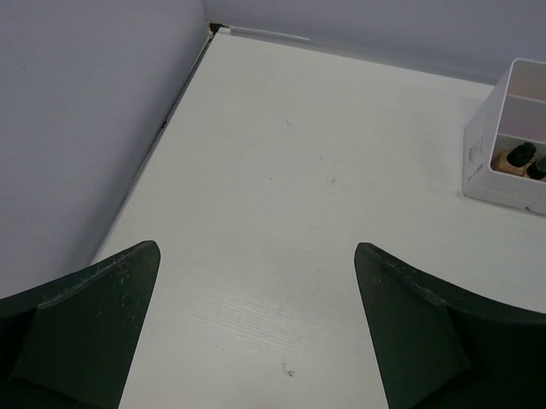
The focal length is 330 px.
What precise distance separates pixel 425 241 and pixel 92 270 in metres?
0.443

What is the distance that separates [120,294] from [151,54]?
1.847 feet

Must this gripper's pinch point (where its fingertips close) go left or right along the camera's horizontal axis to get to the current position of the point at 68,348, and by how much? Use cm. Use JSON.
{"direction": "left", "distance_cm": 4.5}

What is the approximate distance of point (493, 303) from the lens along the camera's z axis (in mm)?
79

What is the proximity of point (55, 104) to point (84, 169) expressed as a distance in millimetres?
104

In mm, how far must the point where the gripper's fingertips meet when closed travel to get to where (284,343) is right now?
290

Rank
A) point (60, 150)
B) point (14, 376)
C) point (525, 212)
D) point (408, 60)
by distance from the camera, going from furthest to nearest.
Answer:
point (408, 60), point (525, 212), point (60, 150), point (14, 376)

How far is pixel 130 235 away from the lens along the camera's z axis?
467 millimetres

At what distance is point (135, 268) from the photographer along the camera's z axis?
123mm

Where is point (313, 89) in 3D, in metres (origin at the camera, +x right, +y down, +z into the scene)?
(0.077, -0.211, 0.584)

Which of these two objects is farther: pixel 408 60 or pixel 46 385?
pixel 408 60

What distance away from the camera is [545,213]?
1.540 feet

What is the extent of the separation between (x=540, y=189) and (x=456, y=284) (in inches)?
6.72

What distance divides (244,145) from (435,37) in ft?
1.345

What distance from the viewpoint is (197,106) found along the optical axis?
57.2 centimetres

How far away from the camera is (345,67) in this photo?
1.997 ft

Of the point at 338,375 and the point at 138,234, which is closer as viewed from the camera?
the point at 338,375

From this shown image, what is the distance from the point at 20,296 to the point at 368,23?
27.26 inches

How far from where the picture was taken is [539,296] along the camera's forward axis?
420 millimetres

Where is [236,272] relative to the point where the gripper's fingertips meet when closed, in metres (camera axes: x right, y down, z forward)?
(-0.038, 0.065, 0.290)

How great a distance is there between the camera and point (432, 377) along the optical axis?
79mm

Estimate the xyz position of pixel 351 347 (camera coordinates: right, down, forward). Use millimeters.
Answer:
(99, 165, 397)

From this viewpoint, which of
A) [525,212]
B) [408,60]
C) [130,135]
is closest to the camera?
[525,212]

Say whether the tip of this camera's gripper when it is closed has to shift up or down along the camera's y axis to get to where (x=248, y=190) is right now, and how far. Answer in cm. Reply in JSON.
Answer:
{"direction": "up", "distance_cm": 4.6}

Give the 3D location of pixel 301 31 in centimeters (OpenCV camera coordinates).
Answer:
(6.4, -35.8, 66.6)

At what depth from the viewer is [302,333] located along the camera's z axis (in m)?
0.404

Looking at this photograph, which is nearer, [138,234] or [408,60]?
[138,234]
